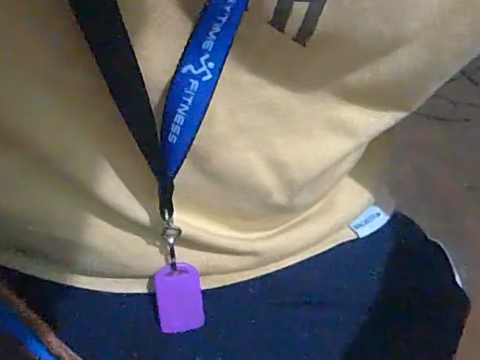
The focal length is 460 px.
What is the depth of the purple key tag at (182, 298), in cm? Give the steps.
Opposite edges: (174, 262), (185, 333)
True span: about 4.5 cm
Span in the image = sqrt((185 - 174)^2 + (333 - 262)^2) = 72 px
Depth = focal length * true span / span in the image = 460 * 4.5 / 72 = 28.8 cm
